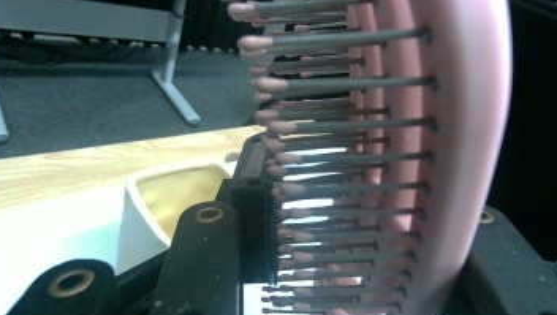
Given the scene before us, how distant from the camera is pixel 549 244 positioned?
0.961m

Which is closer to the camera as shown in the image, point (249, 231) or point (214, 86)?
point (249, 231)

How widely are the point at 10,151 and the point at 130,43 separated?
110.8cm

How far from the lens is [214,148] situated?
0.521 metres

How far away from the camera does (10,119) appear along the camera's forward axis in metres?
1.284

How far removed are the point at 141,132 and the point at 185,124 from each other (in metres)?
0.211

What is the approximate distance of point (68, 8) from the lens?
1395 mm

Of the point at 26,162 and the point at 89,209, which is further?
the point at 26,162

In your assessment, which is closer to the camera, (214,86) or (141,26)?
(141,26)

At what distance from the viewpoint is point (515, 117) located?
0.958 metres

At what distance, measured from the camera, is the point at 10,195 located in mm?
350

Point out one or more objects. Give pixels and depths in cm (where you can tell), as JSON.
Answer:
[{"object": "cup", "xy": [163, 197], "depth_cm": 27.8}, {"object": "bristles", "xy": [336, 155]}]

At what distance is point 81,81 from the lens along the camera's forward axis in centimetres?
162.0

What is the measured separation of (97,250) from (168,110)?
4.713 ft

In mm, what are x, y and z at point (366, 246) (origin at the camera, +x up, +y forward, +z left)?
(-19, 72, -18)

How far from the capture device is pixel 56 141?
127.5 cm

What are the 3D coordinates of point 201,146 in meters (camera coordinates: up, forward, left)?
(0.017, 0.514, 0.113)

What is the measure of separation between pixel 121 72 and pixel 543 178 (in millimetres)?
1863
